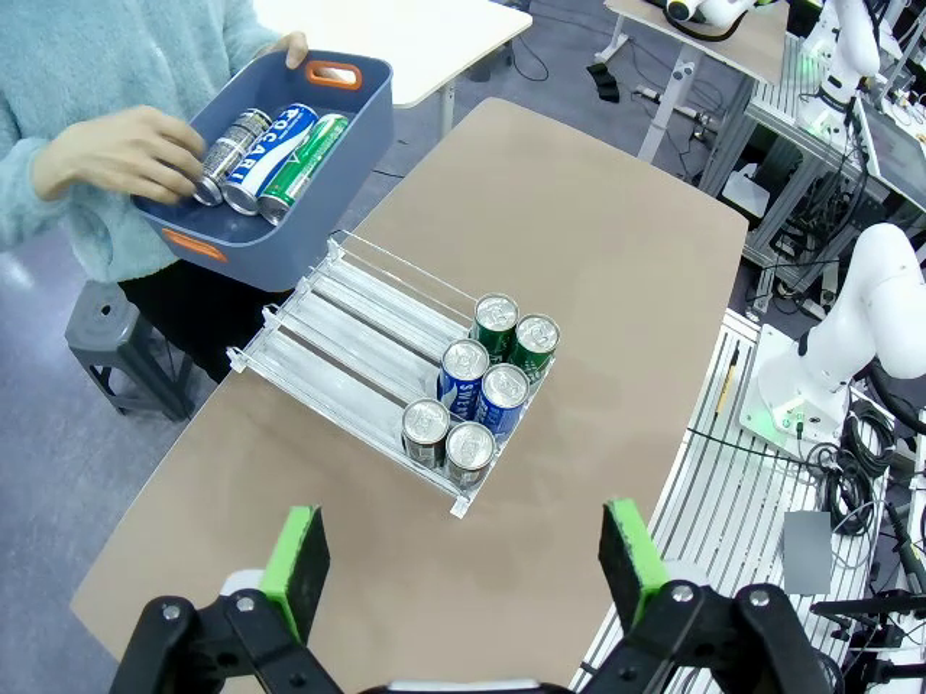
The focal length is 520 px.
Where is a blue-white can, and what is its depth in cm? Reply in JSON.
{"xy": [465, 362], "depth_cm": 56.1}
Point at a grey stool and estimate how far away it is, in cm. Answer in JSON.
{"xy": [107, 333], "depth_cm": 119.7}
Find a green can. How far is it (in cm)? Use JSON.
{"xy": [291, 181], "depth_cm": 49.3}
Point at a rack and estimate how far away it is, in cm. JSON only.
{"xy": [355, 346], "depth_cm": 71.2}
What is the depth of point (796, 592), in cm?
70.3
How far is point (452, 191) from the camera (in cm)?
86.2
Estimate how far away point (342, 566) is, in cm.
58.1
